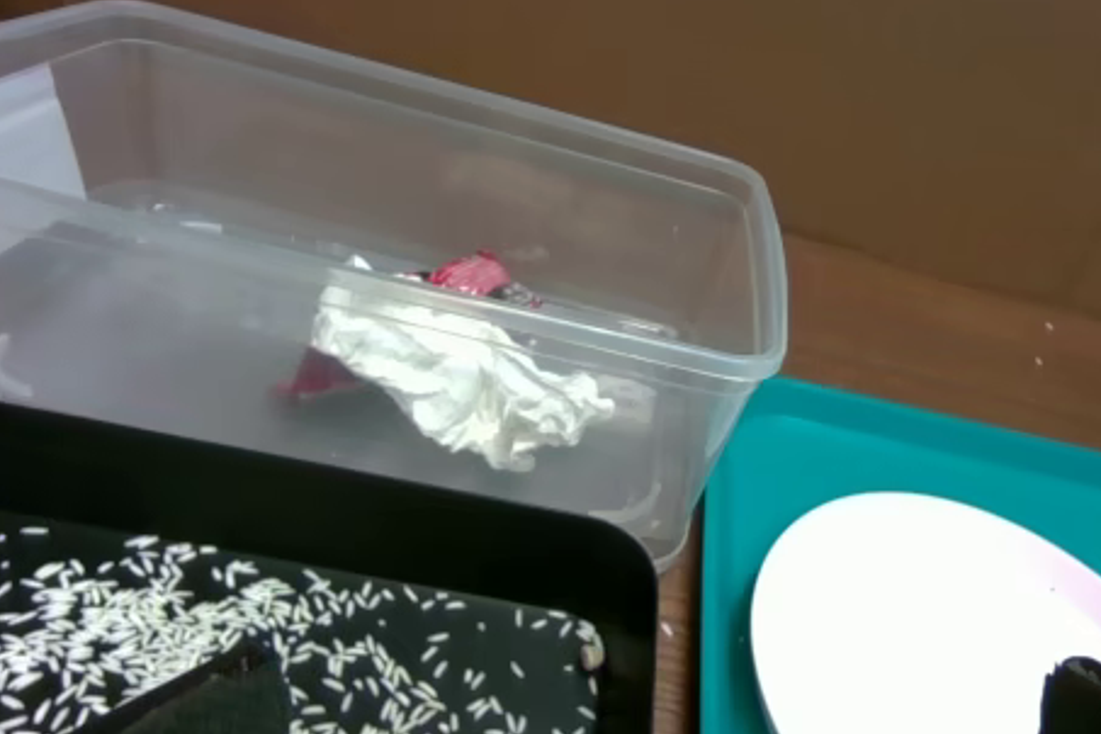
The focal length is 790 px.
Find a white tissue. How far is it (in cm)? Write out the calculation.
Pixel: (484, 404)
Endpoints: (320, 307), (574, 441)
Apparent span = sqrt((574 - 320)**2 + (441 - 307)**2) = 287 px
Actual span ~ 9.2 cm
Depth = focal length * actual span / apparent span = 790 * 9.2 / 287 = 25.3 cm
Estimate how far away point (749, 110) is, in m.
0.562
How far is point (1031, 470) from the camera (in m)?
0.430
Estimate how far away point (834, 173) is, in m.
0.583
